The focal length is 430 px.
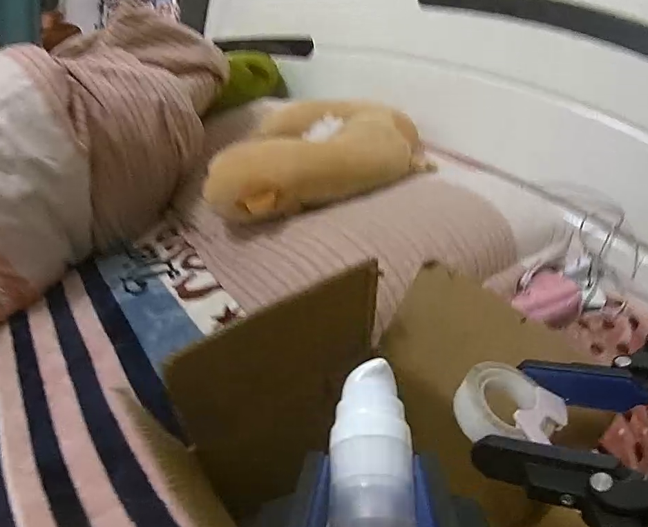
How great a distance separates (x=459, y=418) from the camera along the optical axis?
14.1 cm

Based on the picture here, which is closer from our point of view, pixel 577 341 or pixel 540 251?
pixel 577 341

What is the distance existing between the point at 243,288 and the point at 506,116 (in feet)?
1.562

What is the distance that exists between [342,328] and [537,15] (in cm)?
59.7

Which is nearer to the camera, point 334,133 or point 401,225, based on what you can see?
point 401,225

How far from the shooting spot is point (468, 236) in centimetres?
43.5

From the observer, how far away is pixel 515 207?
1.591 feet

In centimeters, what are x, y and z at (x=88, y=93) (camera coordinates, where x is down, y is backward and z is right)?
(-24.0, -46.7, -31.0)

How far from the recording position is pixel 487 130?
0.636 m

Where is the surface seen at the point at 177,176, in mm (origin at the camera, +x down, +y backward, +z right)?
(-142, -623, -227)

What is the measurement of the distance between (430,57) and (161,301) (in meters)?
0.592

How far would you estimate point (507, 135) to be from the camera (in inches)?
24.04

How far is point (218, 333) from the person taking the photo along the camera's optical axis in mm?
189

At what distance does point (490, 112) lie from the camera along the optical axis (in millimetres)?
622

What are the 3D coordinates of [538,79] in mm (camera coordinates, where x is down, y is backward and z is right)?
(-298, -545, 309)

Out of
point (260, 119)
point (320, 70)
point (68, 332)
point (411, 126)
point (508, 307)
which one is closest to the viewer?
point (508, 307)

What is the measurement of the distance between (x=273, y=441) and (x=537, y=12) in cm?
67.5

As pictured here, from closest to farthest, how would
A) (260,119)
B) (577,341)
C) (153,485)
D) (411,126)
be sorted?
(153,485) < (577,341) < (411,126) < (260,119)

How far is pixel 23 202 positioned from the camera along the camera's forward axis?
421 mm

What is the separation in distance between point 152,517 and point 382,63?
31.85 inches

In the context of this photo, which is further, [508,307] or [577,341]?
[577,341]

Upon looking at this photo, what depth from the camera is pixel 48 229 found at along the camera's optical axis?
47.0 cm

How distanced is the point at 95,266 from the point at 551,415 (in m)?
0.635
